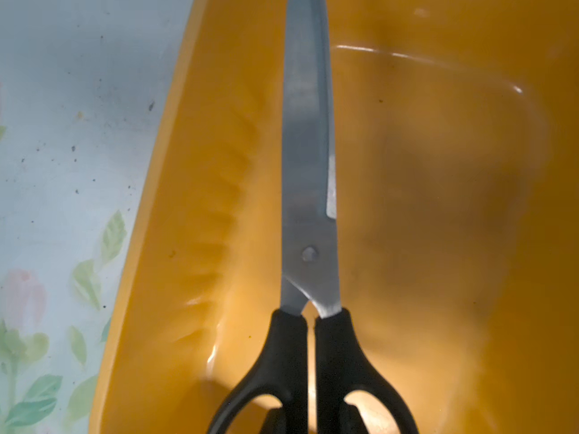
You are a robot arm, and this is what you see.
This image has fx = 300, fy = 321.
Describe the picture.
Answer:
A pair of scissors with metal blades and black handles is seen over an orange-yellow plastic tray, which sits on a pale floral surface.
what is distance of the surface at (22,305) to the camera
Answer:
roughly 0.209 metres
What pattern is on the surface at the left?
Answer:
It has a faded floral pattern with green leaves and a pale pink flower.
Depth to the big scissors at (310,246), please.
Answer:
roughly 0.087 metres
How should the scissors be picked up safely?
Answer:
Keep the blades closed and grip them by the black handles, away from the sharp edges.
